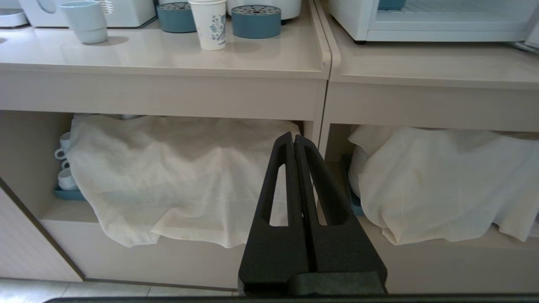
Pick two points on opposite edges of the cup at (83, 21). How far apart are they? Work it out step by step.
Real size ~ 7.4 cm
Opposite edges: (69, 27), (104, 15)
Size in pixels = sqrt((104 - 69)**2 + (27 - 15)**2) = 37 px
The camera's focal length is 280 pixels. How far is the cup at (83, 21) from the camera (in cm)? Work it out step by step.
Distance from the camera = focal length * real size / size in pixels = 280 * 7.4 / 37 = 56.0 cm
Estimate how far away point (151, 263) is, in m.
0.946
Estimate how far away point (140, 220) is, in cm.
82.3
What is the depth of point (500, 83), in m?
0.466
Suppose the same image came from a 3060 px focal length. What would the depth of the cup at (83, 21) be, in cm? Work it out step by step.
Distance from the camera = focal length * real size / size in pixels = 3060 * 7.4 / 37 = 612.0 cm
